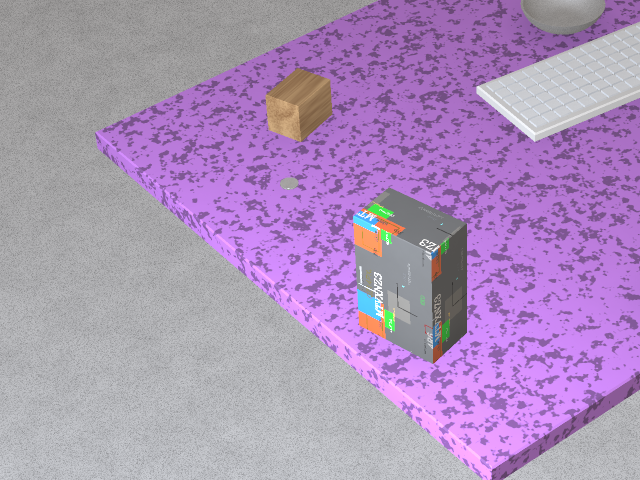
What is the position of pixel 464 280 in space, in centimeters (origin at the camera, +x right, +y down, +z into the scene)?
(15.5, 4.4, 178.9)

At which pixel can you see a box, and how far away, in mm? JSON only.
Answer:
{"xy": [411, 274], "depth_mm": 1748}

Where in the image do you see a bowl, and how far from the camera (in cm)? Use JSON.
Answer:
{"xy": [563, 14], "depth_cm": 232.0}

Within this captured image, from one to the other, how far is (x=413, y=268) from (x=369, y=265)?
0.066 meters

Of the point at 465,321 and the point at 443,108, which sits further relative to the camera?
the point at 443,108

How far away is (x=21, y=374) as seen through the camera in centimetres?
316.0

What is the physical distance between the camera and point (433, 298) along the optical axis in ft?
5.738

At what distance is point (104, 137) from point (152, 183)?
0.387 ft

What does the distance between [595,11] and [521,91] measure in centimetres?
22.0

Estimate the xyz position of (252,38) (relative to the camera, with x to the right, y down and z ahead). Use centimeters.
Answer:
(-16.3, -48.5, 400.6)

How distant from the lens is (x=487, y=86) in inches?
85.72

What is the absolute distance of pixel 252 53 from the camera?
12.980 ft

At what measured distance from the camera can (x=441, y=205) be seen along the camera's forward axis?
2018mm

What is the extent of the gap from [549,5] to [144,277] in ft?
4.236

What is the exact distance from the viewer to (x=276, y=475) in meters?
2.927

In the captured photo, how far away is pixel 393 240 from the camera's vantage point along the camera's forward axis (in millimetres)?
1737

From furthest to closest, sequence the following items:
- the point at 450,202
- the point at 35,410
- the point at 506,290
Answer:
the point at 35,410 > the point at 450,202 > the point at 506,290

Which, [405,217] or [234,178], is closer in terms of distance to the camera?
[405,217]

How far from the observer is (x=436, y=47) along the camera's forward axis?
2.282 meters
